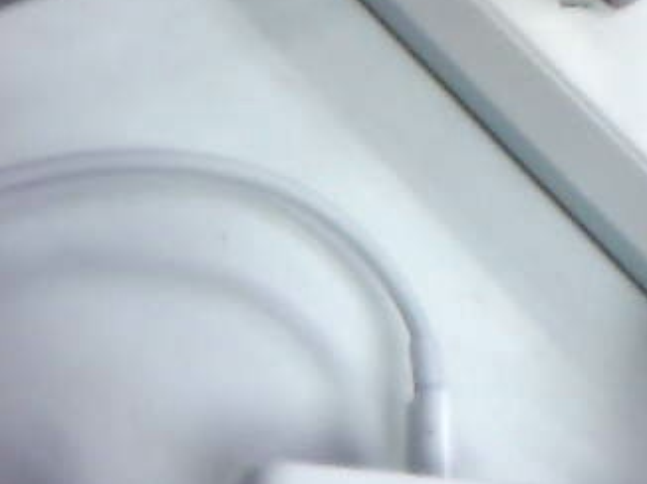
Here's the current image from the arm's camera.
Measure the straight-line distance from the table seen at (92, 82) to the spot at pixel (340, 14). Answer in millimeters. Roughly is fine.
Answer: They're about 54 millimeters apart.
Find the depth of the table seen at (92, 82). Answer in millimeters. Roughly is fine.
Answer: I'd estimate 164 millimeters.
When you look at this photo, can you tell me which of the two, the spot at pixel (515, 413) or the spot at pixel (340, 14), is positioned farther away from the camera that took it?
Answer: The spot at pixel (340, 14) is deeper.
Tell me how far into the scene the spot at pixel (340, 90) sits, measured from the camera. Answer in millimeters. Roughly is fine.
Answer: Close to 179 millimeters.
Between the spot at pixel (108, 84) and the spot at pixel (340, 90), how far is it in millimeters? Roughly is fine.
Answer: About 43 millimeters apart.
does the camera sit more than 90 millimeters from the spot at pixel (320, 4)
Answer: yes
